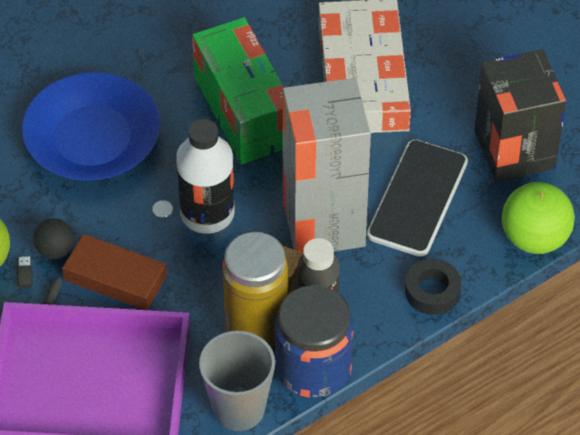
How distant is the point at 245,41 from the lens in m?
2.472

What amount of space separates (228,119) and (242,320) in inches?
10.65

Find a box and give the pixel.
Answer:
(325, 163)

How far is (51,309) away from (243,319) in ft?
0.668

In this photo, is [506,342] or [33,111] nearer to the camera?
[33,111]

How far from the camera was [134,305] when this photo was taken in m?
2.355

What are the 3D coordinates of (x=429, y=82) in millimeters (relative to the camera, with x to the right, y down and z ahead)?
(155, -151, 2533)

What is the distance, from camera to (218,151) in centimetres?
232.9

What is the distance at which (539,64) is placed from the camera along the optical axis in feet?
7.851

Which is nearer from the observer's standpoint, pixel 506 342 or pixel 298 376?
pixel 298 376

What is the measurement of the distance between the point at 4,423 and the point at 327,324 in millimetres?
340

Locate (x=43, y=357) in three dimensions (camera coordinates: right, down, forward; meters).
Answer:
(-0.251, 0.142, 2.317)

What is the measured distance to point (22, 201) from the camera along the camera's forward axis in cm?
243.6

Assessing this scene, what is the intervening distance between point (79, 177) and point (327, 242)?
302mm

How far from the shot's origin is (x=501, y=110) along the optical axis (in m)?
2.359

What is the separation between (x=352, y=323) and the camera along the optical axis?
2250 mm

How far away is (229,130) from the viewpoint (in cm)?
246.0
